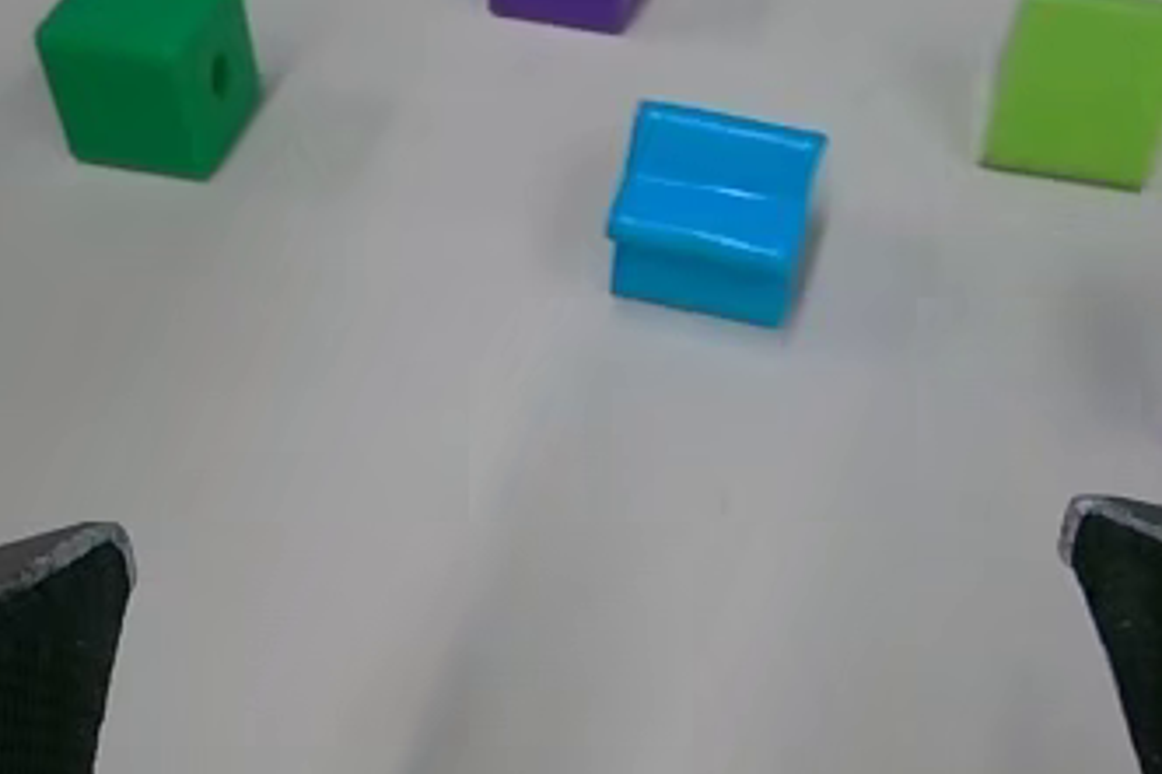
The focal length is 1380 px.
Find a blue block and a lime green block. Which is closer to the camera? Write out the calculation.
Blue block: at (715, 201), depth ≈ 21.8 cm
Lime green block: at (145, 47), depth ≈ 24.1 cm
Comparison: 21.8 < 24.1
Closer: blue block
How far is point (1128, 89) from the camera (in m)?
0.237
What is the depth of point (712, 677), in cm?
18.1
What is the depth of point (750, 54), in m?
0.277
